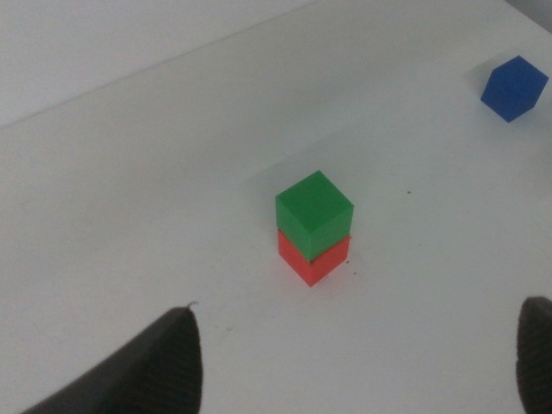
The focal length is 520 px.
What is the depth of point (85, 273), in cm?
51.8
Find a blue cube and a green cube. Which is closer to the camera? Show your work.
Blue cube: pixel (516, 82), depth ~ 63.2 cm
Green cube: pixel (314, 208), depth ~ 44.4 cm
Comparison: 44.4 < 63.2
Closer to the camera: green cube
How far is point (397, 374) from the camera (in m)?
0.480
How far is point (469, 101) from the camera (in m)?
0.686
